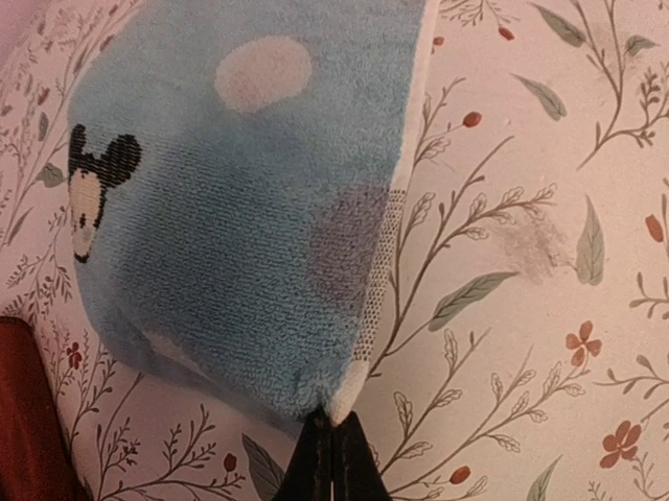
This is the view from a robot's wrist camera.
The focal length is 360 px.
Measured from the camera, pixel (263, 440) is 11.9 centimeters away.
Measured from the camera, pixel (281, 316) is 11.5 centimeters away.
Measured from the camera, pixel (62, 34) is 21.2 centimeters away.
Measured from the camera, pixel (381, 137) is 11.8 centimeters away.
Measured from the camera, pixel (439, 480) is 10.2 centimeters away.
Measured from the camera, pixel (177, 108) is 13.9 centimeters away.
